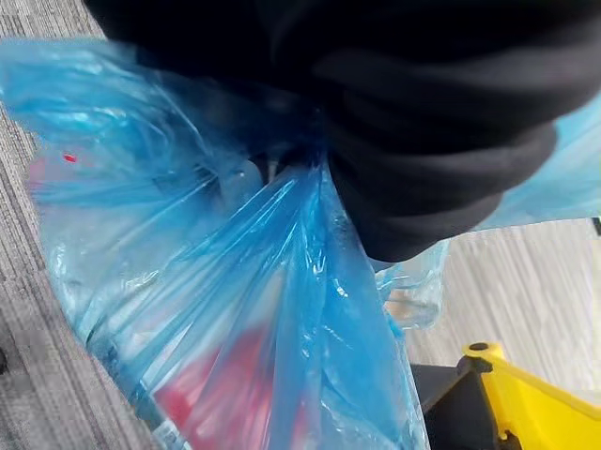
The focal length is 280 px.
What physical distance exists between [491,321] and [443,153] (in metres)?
1.295

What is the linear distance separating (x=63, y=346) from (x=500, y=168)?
25.08 inches

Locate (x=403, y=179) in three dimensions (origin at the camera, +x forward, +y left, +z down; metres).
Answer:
(0.071, -0.024, -0.014)

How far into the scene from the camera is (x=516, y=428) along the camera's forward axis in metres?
0.320

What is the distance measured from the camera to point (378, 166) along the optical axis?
7.1 centimetres

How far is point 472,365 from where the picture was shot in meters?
0.334

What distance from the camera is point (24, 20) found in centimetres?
53.1

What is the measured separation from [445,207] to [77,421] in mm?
640

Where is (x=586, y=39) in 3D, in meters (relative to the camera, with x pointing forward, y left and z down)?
(0.044, -0.044, -0.031)

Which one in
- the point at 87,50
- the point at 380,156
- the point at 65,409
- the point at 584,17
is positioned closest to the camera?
the point at 584,17

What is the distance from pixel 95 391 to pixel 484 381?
58.7 centimetres

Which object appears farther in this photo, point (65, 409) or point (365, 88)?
point (65, 409)

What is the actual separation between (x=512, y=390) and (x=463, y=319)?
30.78 inches

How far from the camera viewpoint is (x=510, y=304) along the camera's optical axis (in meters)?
1.194

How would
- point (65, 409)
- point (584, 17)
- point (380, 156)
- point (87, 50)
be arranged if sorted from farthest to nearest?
point (65, 409) → point (87, 50) → point (380, 156) → point (584, 17)

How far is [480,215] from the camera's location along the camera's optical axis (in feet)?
0.262

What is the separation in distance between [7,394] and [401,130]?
0.654 metres

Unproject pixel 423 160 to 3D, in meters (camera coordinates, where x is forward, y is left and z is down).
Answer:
(0.065, -0.027, -0.017)

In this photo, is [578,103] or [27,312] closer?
[578,103]

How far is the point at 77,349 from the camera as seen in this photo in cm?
48.0

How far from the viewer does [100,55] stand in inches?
4.27

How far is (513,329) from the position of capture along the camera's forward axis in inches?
45.82

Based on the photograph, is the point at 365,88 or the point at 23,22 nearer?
the point at 365,88
